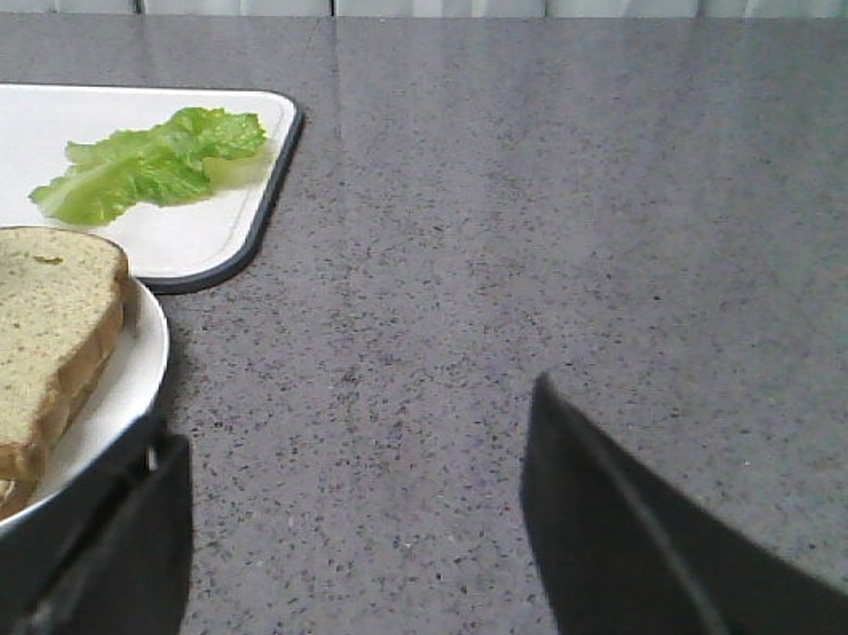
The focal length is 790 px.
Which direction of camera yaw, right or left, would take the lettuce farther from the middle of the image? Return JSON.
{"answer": "right"}
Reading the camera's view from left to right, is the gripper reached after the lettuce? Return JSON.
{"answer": "yes"}
